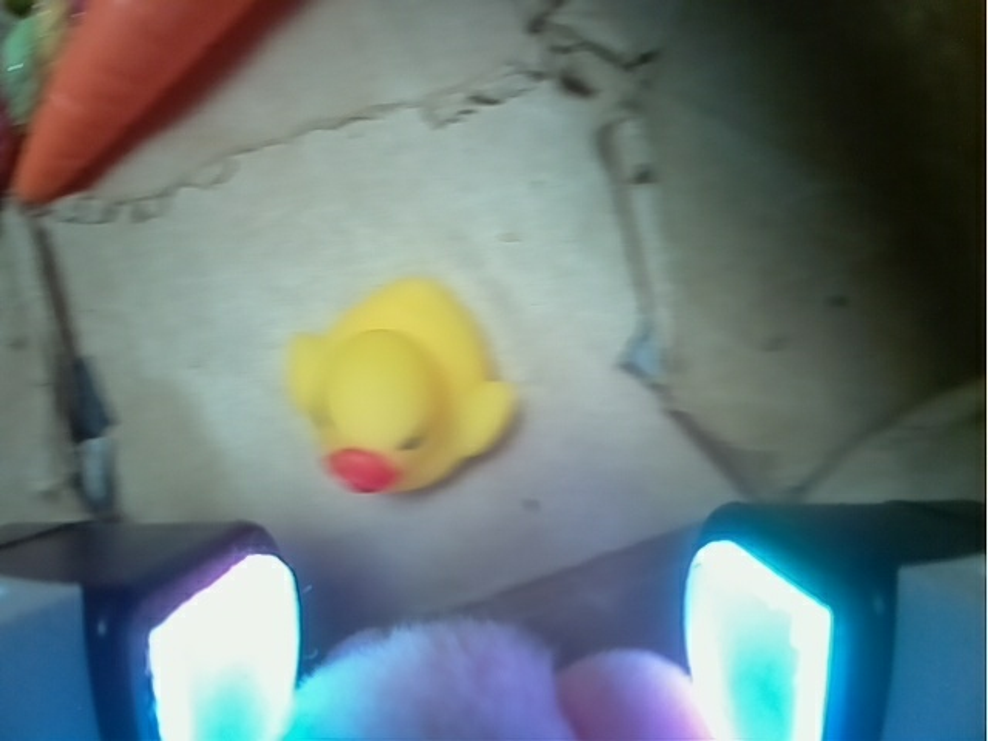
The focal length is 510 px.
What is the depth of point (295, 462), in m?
0.088
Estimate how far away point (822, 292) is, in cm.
9.0
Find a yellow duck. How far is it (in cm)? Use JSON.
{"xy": [399, 394], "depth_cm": 7.6}
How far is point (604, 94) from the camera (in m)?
0.094
